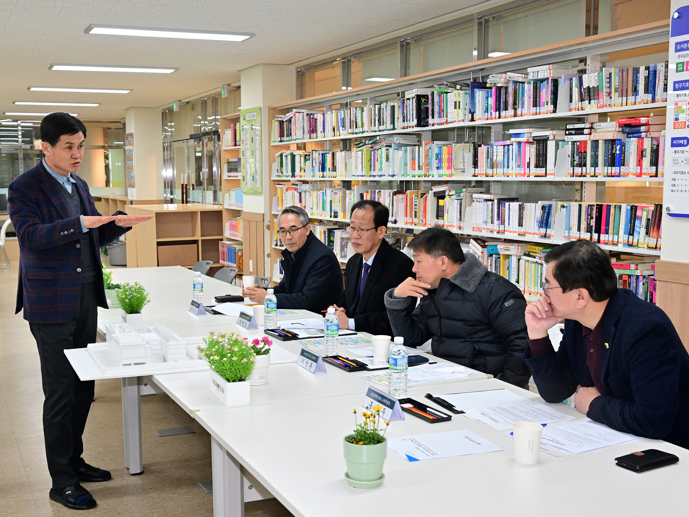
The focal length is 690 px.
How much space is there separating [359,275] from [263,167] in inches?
190

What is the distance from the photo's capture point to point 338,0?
18.3 ft

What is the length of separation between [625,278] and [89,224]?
3275 millimetres

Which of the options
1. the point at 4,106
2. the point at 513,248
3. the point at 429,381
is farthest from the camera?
the point at 4,106

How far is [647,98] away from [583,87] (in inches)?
19.6

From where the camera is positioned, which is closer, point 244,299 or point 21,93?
point 244,299

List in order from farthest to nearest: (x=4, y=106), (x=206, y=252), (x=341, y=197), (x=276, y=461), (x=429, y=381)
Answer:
(x=4, y=106) > (x=206, y=252) > (x=341, y=197) > (x=429, y=381) > (x=276, y=461)

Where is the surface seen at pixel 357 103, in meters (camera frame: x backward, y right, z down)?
(-7.40, 0.14, -1.66)

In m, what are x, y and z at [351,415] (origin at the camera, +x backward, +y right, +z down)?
(-2.28, 0.02, 0.52)

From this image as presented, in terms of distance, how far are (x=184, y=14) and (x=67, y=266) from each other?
3554 millimetres

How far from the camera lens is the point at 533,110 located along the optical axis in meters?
4.98

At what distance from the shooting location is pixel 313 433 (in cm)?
210

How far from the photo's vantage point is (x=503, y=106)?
524cm

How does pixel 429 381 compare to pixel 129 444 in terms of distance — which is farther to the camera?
pixel 129 444

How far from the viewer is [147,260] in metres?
9.86

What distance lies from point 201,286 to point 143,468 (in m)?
1.18

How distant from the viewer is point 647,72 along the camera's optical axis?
4.22m

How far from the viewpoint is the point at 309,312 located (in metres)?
4.23

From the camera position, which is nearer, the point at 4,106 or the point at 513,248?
the point at 513,248

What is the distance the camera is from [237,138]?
9.93 m

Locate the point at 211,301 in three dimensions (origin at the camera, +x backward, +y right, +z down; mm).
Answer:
(-4630, -901, 293)

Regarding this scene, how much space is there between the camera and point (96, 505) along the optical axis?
129 inches

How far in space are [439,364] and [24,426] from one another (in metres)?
2.96
